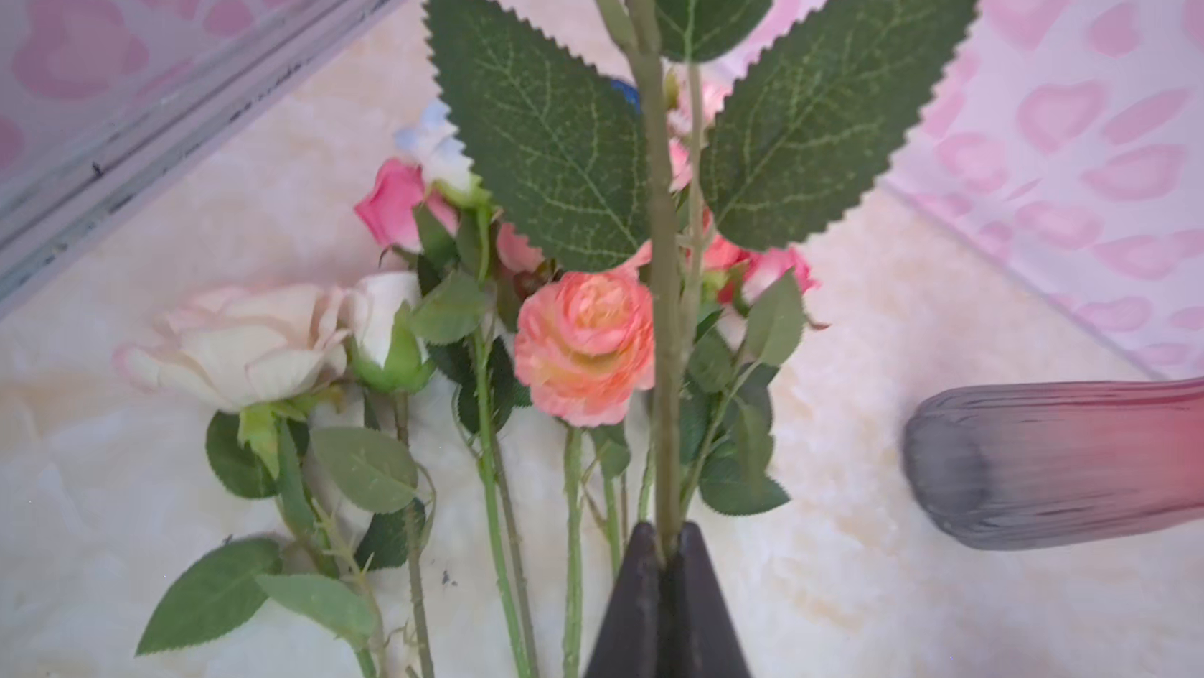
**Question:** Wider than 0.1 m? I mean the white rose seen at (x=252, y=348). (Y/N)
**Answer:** N.

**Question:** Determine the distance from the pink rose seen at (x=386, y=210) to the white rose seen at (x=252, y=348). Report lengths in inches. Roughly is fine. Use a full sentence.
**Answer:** In the real scene, the pink rose seen at (x=386, y=210) and the white rose seen at (x=252, y=348) are separated by 4 in, point to point.

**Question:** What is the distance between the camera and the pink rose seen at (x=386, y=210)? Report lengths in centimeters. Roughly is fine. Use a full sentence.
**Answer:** The range from the camera to the pink rose seen at (x=386, y=210) is 26 cm.

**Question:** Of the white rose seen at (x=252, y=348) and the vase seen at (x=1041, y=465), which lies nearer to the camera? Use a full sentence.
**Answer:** Checking the white rose seen at (x=252, y=348) against the vase seen at (x=1041, y=465), the one with less depth is the white rose.

